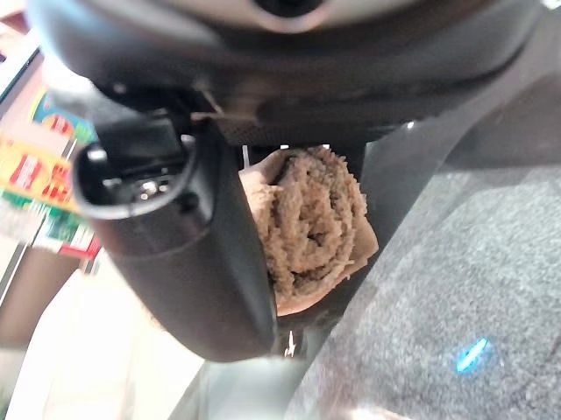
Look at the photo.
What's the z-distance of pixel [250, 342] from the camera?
3.2 inches
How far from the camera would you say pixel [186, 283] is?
2.5 inches
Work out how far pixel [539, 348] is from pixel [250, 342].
4.3 inches
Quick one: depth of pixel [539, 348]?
3.9 inches
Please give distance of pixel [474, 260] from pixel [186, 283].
5.3 inches
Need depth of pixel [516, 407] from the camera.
3.5 inches
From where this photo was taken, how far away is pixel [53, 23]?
1.7 inches
